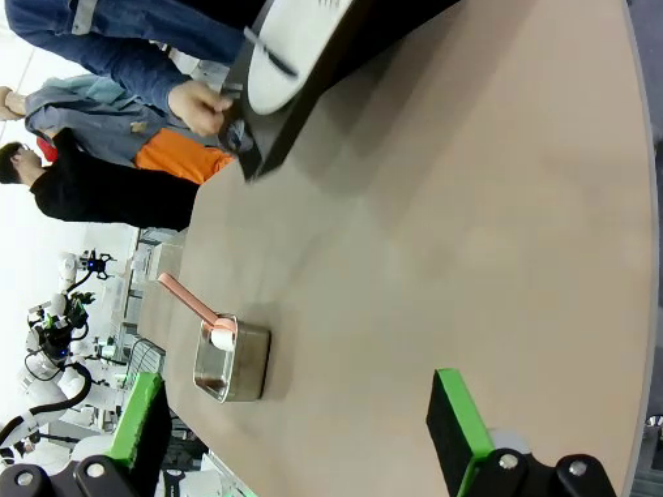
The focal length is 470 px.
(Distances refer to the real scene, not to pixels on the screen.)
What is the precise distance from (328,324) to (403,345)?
137 mm

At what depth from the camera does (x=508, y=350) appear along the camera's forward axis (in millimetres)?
321

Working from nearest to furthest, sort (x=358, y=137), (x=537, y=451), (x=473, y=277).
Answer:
(x=537, y=451) < (x=473, y=277) < (x=358, y=137)

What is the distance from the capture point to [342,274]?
1.773ft

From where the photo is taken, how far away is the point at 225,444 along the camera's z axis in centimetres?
71.9

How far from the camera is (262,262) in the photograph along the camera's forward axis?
2.456ft

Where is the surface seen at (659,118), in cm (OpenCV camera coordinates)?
(85.3, -33.9, 99.1)

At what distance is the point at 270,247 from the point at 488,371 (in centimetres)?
47.2

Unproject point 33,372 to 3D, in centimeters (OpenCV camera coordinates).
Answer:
(-77.3, 32.2, 103.6)

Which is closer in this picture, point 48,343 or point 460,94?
point 460,94

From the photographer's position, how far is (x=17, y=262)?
362.0 centimetres

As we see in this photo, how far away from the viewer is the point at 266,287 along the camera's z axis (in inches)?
28.33

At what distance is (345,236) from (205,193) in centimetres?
74.7

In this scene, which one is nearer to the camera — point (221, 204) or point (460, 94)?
point (460, 94)

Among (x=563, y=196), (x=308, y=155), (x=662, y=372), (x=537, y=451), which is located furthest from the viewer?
(x=662, y=372)

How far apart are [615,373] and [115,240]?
4.478 meters

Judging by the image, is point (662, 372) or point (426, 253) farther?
point (662, 372)

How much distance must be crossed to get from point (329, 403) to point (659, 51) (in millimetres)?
1240

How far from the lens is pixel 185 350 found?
103.8 cm

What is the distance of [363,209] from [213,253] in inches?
22.20

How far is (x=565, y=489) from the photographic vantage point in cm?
8.3

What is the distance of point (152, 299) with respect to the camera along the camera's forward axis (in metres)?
2.653

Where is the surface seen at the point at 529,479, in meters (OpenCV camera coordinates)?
(0.045, 0.052, 0.092)
